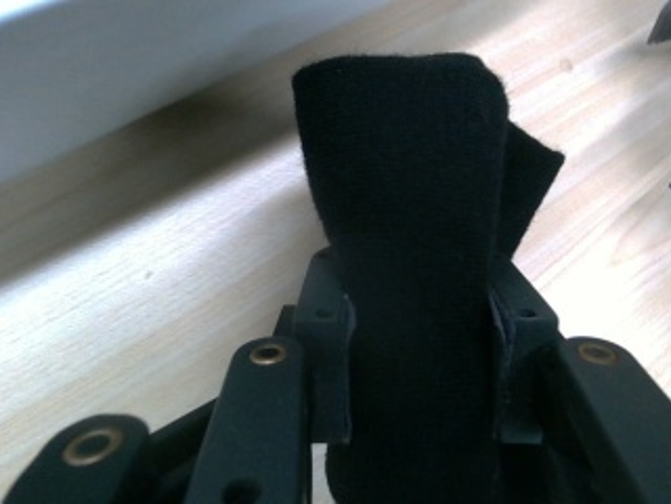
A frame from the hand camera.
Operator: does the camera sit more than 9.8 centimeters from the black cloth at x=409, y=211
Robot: no
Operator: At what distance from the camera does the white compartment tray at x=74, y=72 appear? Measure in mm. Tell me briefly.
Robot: The camera sees the white compartment tray at x=74, y=72 at a depth of 82 millimeters.
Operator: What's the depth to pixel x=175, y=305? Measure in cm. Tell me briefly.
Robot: The z-distance from the camera to pixel x=175, y=305 is 13.8 centimeters.
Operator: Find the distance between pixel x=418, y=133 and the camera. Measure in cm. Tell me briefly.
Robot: The camera sees pixel x=418, y=133 at a depth of 7.1 centimeters.
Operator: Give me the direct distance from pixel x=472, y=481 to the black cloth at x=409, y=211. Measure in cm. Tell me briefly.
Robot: The estimated distance from the black cloth at x=409, y=211 to pixel x=472, y=481 is 5.5 centimeters.
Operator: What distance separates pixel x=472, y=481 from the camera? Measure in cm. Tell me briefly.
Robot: Looking through the camera, pixel x=472, y=481 is about 8.7 centimeters away.
